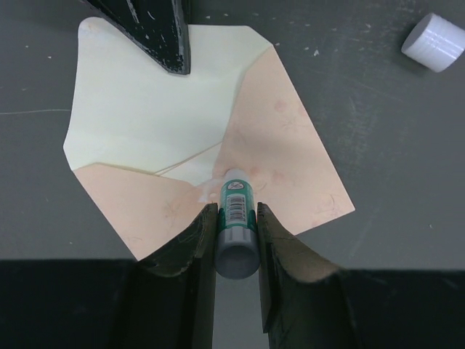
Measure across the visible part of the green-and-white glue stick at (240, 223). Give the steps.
Physical size ≈ 1.8 cm
Edges: (219, 223), (256, 223)
Size in pixels = 256 - 219 = 37 px
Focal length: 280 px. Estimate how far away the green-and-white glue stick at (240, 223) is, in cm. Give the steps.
Depth = focal length * physical size / size in pixels = 280 * 1.8 / 37 = 13.6 cm
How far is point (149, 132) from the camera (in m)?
0.186
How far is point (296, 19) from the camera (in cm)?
15.4
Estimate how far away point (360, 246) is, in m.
0.189
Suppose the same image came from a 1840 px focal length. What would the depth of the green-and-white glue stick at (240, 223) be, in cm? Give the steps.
Depth = focal length * physical size / size in pixels = 1840 * 1.8 / 37 = 89.5 cm
